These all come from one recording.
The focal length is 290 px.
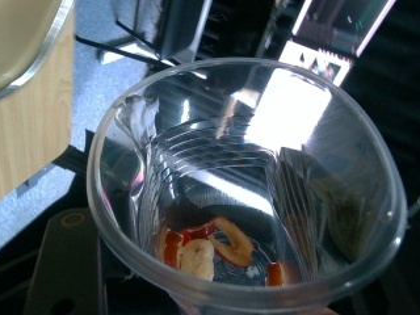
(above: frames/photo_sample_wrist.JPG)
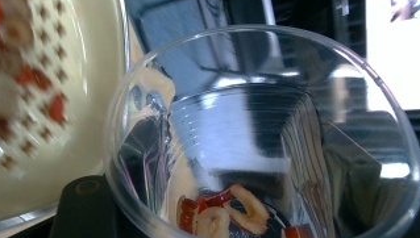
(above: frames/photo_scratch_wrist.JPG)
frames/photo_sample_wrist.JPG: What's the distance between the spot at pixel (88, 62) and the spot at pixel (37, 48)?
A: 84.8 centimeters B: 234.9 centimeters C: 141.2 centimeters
C

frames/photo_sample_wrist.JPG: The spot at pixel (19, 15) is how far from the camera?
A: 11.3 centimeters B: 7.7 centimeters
A

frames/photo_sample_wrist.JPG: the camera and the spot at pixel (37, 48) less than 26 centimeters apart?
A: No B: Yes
B

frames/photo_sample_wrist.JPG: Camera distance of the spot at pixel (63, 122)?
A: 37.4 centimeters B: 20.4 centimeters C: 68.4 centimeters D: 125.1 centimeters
A

